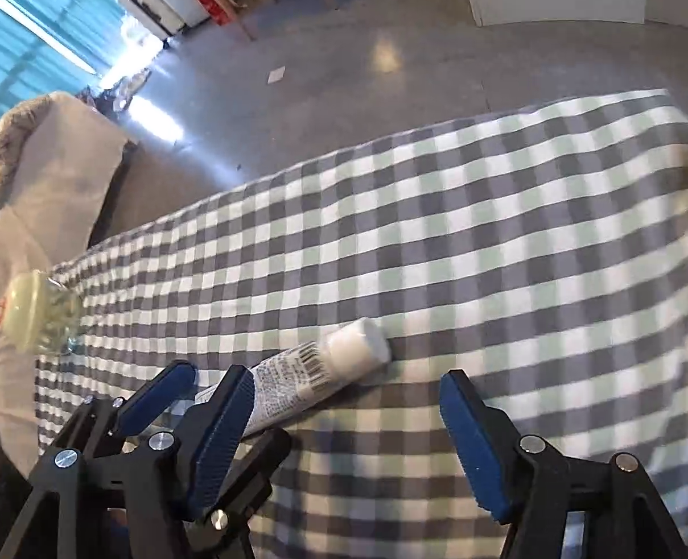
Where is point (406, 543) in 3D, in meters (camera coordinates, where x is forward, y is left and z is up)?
(0.101, -0.023, -0.097)

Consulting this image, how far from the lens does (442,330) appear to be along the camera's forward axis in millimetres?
119

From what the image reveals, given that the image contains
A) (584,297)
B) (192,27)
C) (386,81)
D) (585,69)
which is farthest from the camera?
(192,27)

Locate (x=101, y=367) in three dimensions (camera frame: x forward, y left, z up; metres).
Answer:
(0.214, 0.184, -0.066)

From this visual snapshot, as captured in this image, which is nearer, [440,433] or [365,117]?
[440,433]

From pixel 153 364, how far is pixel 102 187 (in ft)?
5.252

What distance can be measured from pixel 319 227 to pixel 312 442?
3.60 inches

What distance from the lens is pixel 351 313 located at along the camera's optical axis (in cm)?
13.7

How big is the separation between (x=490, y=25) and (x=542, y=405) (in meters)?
1.161

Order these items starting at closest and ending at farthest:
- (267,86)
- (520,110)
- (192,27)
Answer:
(520,110) → (267,86) → (192,27)

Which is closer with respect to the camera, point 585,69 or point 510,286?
point 510,286

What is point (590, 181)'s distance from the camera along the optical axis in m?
0.099

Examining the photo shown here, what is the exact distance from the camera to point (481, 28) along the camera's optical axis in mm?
818

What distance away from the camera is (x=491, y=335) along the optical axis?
11.1 cm

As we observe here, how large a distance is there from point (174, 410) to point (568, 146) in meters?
0.231

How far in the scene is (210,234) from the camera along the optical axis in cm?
18.8

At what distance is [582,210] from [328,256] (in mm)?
103

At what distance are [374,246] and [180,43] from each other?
2667 mm

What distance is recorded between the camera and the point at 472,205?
12.3 centimetres

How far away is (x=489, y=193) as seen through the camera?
12.0 cm

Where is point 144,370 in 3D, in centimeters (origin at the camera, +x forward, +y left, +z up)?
(18.9, 12.5, -5.6)

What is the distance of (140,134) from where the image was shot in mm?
1561
